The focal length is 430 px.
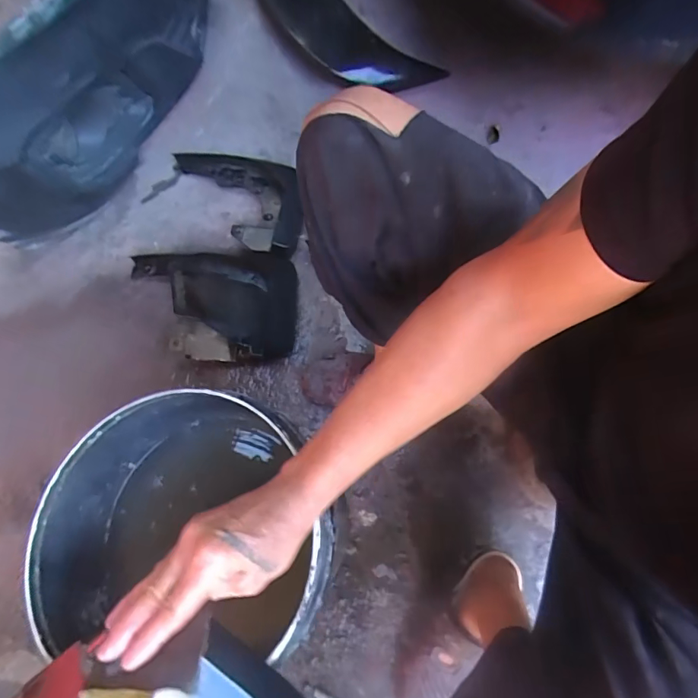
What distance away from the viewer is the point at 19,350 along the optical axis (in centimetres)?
88.9

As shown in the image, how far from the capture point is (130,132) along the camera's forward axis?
3.290 feet

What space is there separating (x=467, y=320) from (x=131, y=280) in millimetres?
879

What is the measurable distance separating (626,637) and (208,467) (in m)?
0.48

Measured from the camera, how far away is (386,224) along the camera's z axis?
400 millimetres

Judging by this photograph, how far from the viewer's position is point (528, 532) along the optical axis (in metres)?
0.72

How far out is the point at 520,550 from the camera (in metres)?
0.71

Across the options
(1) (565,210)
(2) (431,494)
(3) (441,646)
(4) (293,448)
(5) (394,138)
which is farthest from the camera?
(2) (431,494)

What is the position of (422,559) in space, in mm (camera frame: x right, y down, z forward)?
(121, 349, 718)

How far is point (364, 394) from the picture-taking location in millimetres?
353

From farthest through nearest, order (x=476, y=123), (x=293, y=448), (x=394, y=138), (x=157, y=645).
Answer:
(x=476, y=123)
(x=293, y=448)
(x=394, y=138)
(x=157, y=645)

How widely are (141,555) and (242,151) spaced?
91.5 cm

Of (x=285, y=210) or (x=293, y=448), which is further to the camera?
(x=285, y=210)

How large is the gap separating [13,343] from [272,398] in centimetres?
56.3

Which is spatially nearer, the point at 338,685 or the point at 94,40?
the point at 338,685

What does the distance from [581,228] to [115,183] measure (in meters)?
1.03

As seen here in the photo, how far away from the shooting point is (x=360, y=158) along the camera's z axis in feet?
1.23

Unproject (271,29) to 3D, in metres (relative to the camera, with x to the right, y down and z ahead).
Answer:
(-0.215, -0.883, 1.200)

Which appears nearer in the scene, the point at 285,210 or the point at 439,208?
the point at 439,208

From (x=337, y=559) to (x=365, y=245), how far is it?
21.99 inches

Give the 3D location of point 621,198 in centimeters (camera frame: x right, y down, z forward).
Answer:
(14.6, -8.0, 23.3)

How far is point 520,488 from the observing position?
0.74m

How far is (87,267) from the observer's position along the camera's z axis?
3.354 ft
